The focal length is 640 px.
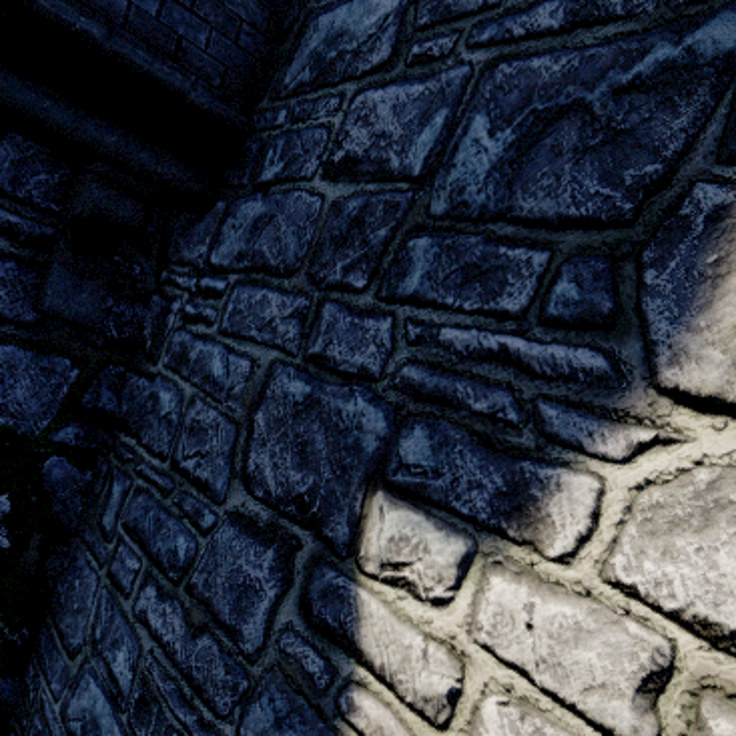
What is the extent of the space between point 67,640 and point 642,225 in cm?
363

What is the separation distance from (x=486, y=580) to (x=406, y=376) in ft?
2.44

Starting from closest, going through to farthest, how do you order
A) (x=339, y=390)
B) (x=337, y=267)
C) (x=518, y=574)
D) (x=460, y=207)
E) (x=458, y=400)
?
(x=518, y=574) → (x=458, y=400) → (x=460, y=207) → (x=339, y=390) → (x=337, y=267)

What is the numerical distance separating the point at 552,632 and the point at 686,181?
3.90ft

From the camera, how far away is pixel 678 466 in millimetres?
1599

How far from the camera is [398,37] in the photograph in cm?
283

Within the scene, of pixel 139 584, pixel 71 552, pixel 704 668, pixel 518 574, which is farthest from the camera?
pixel 71 552

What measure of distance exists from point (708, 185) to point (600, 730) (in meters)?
1.34

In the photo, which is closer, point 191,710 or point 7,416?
point 191,710

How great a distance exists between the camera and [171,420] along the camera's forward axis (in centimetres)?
332

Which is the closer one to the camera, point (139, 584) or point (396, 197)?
point (396, 197)

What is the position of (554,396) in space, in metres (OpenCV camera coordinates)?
(0.50, 0.09, 1.87)

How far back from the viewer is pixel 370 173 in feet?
8.89

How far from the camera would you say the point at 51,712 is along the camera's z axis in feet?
11.3

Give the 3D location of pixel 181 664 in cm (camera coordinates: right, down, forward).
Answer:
(-84, 134, 269)

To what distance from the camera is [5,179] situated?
3227mm

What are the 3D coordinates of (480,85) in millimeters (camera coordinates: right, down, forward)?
(365, -962, 2415)

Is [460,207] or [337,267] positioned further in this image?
[337,267]

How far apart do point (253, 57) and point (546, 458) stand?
2.73 metres

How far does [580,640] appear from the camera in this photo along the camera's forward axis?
1615mm

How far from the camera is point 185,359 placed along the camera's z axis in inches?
133

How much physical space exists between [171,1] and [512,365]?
250 centimetres

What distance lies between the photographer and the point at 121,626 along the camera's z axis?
3130 millimetres
